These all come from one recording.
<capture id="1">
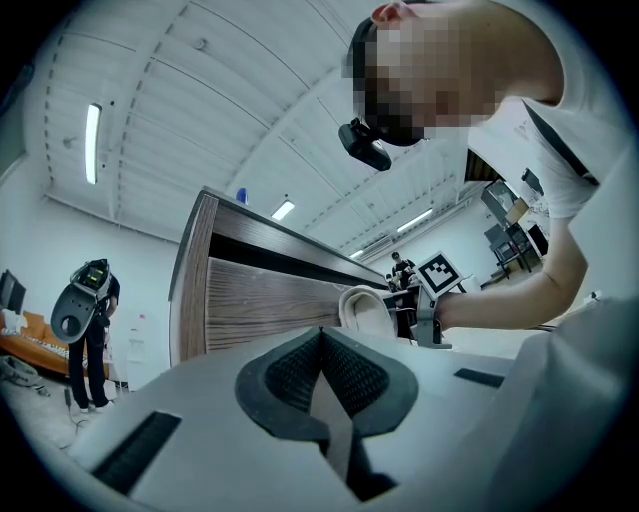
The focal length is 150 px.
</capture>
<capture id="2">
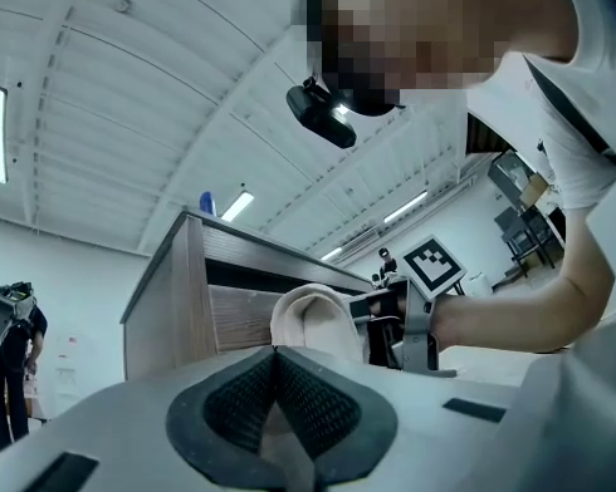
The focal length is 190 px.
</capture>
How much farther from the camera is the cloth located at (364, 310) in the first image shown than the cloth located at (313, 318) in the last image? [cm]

4.5 centimetres

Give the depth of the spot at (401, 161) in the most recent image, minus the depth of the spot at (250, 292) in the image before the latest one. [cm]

348.4 centimetres

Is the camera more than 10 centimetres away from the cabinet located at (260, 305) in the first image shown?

yes

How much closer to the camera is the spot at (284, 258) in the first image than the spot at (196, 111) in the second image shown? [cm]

140.1 centimetres

